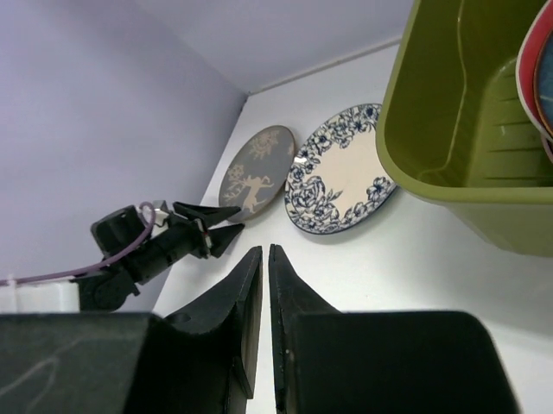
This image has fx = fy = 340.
Only counting the approach direction, the pink plate at (x=537, y=36) is forward of the fingertip plane by twenty-one centimetres.
The olive-green plastic bin at (x=458, y=140) is located twenty-seven centimetres from the end effector's fingertips.
Aligning the TCP with the pink plate at (x=537, y=36) requires a shift to the right.
